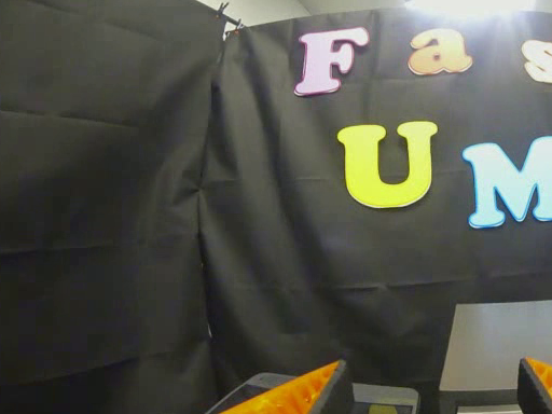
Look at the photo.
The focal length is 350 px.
From the camera, how far is the spot at 467,165? (in inches)
Answer: 38.4 in
What's the z-distance of the spot at 436,366 from the camera? (in inches)
Answer: 36.3 in
Tell which is farther away: the spot at 283,266 or the spot at 472,198.
Answer: the spot at 283,266
Please estimate how far the spot at 467,165 lies from the spot at 472,198. (in inches)
Answer: 5.0 in
Between the spot at 540,58 and the spot at 342,167, what's the distance? (in inches)
Answer: 33.7 in
Estimate the real-world distance between the spot at 283,266 and the spot at 436,366. (in inches)
Answer: 23.8 in
Depth to the spot at 529,59, please. (in inches)
Answer: 35.9 in
What's the camera's distance to the spot at 342,167? (in inches)
Answer: 44.9 in
